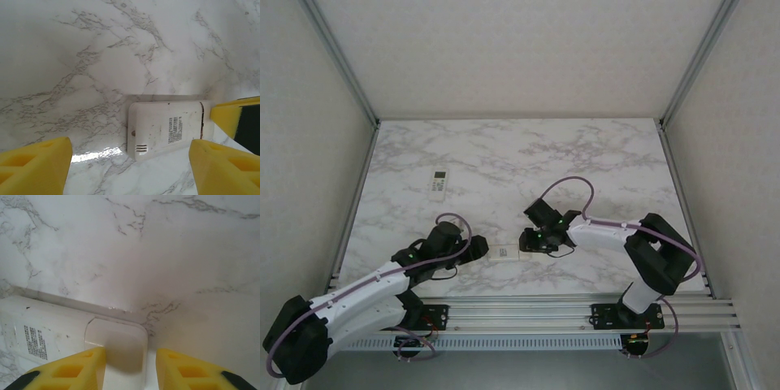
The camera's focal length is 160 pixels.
> I need to point straight at the remote near (48,329). How much left/right, how much up/down, in centimetres? Just the number. Count right and down as positive.
-5.8, -0.3
> move needed by the fingertips to reach the battery cover near (115,343), gripper frame
Use centimetres. Just the number. Count right and down and forward as positive.
-0.9, -0.7, 0.3
> how far do I still have to push forward to be even with the remote near (48,329)
Use centimetres. Just the number.
2.0
